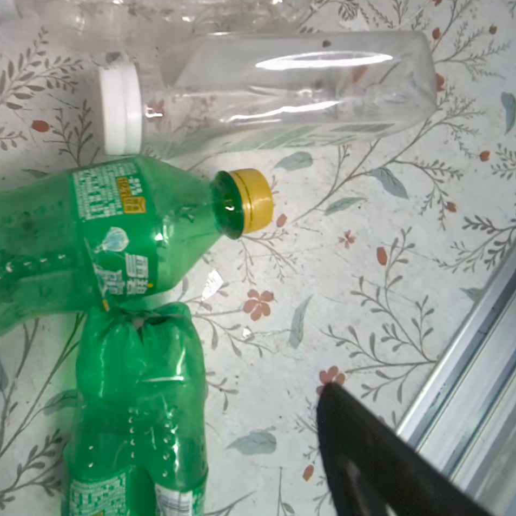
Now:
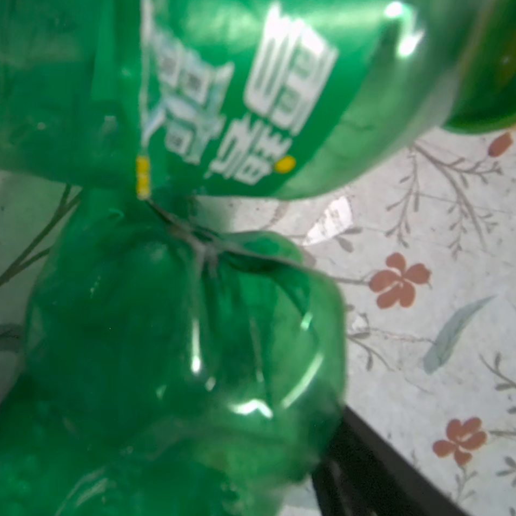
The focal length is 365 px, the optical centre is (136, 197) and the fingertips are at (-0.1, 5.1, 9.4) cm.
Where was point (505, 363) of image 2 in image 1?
[335, 329]
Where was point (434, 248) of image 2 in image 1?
[269, 280]
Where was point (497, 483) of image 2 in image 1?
[364, 402]
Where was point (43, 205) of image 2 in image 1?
[68, 322]
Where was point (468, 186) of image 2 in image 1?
[274, 245]
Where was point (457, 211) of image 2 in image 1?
[274, 258]
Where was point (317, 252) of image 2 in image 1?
[210, 302]
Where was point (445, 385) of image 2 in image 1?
[307, 353]
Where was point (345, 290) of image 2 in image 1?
[232, 317]
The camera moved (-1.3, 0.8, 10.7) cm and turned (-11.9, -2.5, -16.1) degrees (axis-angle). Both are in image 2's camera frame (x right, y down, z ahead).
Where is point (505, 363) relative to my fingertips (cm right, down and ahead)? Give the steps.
Same point in image 1: (335, 329)
Lens distortion: small
With the camera's turn undone = (335, 329) rotated by (11.9, 2.5, 16.1) degrees = (309, 300)
Parallax in x = 309 − 505 = -196 px
Pixels from centre = 309 − 136 = 173 px
Depth = (focal length × move right − pixels from centre × move ahead) ÷ parallax = (365 × (-1.3) − 173 × 10.7) ÷ (-196) = (-474.5 − 1851.1) ÷ (-196) = -2325.6 ÷ (-196) = 11.9 cm
Right of the camera ≈ 12.1 cm
Down from the camera ≈ 5.0 cm
From the fingertips = (right, down, depth) − fingertips = (12.1, 5.0, 11.9) − (-0.1, 5.1, 9.4) = (12.2, -0.1, 2.5) cm
Would closing now pinch that exact spot? no
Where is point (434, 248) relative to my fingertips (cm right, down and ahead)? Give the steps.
Same point in image 1: (269, 280)
Lens distortion: small
With the camera's turn undone = (269, 280) rotated by (11.9, 2.5, 16.1) degrees = (265, 239)
Parallax in x = 265 − 434 = -169 px
Pixels from centre = 265 − 136 = 129 px
Depth = (focal length × move right − pixels from centre × move ahead) ÷ parallax = (365 × (-1.3) − 129 × 10.7) ÷ (-169) = (-474.5 − 1380.3) ÷ (-169) = -1854.8 ÷ (-169) = 11.0 cm
Right of the camera = (x − centre x) × depth ÷ focal length = (434 − 136) × 11.0 ÷ 365 = 9.0 cm
Down from the camera = (y − centre y) × depth ÷ focal length = (248 − 197) × 11.0 ÷ 365 = 1.5 cm
From the fingertips = (right, down, depth) − fingertips = (9.0, 1.5, 11.0) − (-0.1, 5.1, 9.4) = (9.1, -3.6, 1.6) cm
Would closing now pinch that exact spot? no
